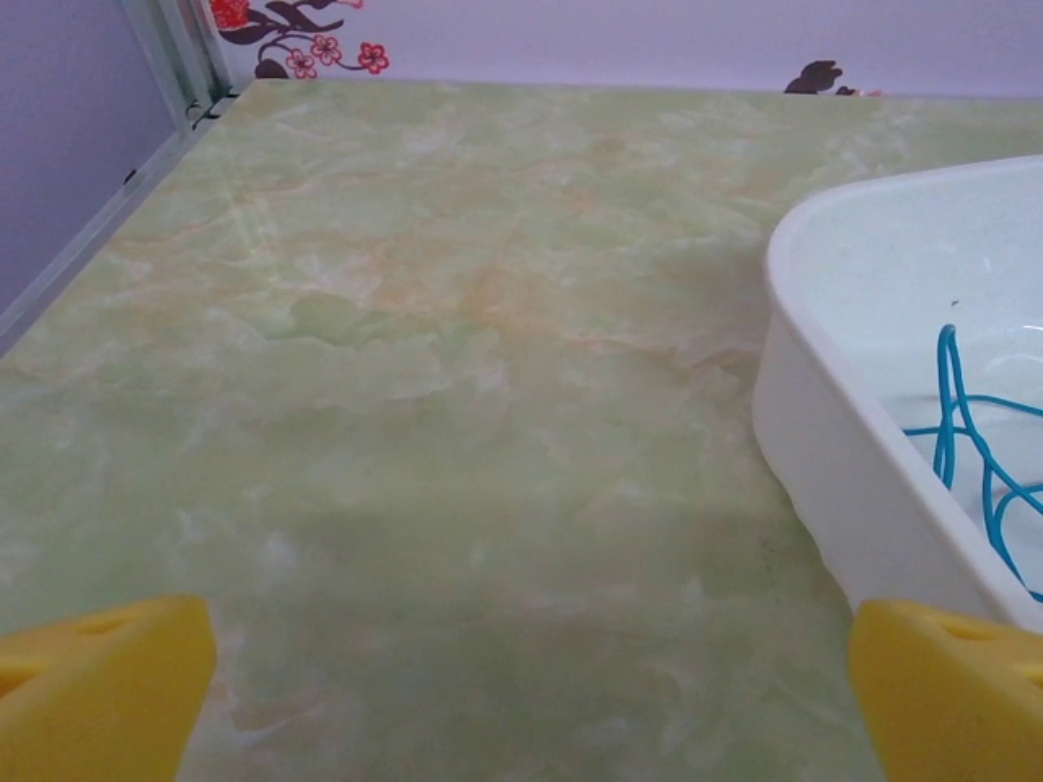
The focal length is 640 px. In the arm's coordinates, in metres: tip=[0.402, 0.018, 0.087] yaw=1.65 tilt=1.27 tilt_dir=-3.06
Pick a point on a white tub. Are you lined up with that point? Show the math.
White tub: pixel (882, 261)
Going straight down, the gripper lands at: (532, 734)
Error right in the picture ≈ 0.108 m
Error up in the picture ≈ 0.122 m
Picture right, in the arm's axes = (cos(yaw), sin(yaw)) = (cos(1.65), sin(1.65)) = (-0.079, 0.997)
Picture up, in the arm's axes = (-sin(yaw), cos(yaw)) = (-0.997, -0.079)
Move = error right × picture right + error up × picture up = 0.108 × (-0.079, 0.997) + 0.122 × (-0.997, -0.079) = (-0.130, 0.098) m
New position = tip + move = (0.402, 0.018) + (-0.130, 0.098) = (0.272, 0.116) m
Distance to move = √((-0.130)² + 0.098²) = 0.163 m
Lined up (within 0.02 m)? 0.163 ≥ 0.02, so no
